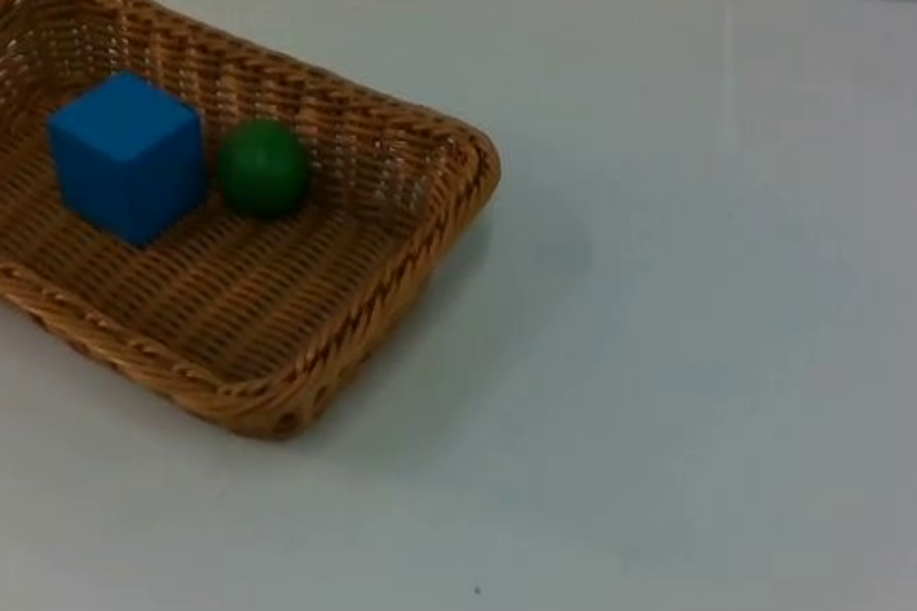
So how far away from us is the blue cube in this picture (centimeters)?
52.3 cm, roughly.

Is the green ball's width under 6 cm? True or false?
true

Tell me the width of the blue cube in the real world. Measure in centimeters.
8.0 cm

From this vantage point, how far off is the basket weave (centimeters)?
Close to 52.8 cm.

I'd like the distance from the camera to the green ball. Measure in centimeters.
I'd say 54.4 cm.

